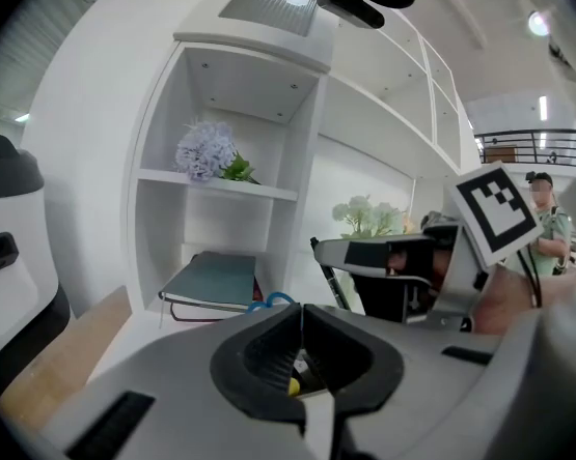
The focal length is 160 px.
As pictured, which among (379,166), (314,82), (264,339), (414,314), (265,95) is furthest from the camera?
(379,166)

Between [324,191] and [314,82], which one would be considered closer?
[314,82]

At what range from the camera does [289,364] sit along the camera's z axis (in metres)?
0.089

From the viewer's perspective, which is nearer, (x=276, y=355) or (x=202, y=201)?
(x=276, y=355)

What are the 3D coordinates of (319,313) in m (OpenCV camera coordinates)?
(0.019, 0.052, 0.090)

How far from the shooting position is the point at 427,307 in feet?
0.284

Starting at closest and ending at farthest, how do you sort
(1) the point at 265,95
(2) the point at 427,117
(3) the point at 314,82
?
(3) the point at 314,82
(1) the point at 265,95
(2) the point at 427,117

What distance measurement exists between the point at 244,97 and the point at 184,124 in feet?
0.520

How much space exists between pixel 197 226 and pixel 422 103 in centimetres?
86.5

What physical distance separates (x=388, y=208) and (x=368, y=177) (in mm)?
358

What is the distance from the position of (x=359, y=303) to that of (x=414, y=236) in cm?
39.3

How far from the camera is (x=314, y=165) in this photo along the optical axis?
50.5 centimetres

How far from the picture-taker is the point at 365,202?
297 millimetres

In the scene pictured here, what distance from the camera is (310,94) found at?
25.2 cm

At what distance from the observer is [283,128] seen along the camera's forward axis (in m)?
0.443

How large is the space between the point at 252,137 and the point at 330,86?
0.867 feet

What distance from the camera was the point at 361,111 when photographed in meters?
0.302

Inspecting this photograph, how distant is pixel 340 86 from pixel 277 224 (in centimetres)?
34.0

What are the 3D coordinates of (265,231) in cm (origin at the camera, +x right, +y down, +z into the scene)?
(-7.3, 0.5, 50.0)

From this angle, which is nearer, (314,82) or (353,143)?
(314,82)

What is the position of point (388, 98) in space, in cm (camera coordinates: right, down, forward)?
(42.7, -57.8, 47.6)

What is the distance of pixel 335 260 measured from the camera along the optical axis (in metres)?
0.135

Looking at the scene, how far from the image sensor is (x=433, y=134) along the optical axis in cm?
32.8
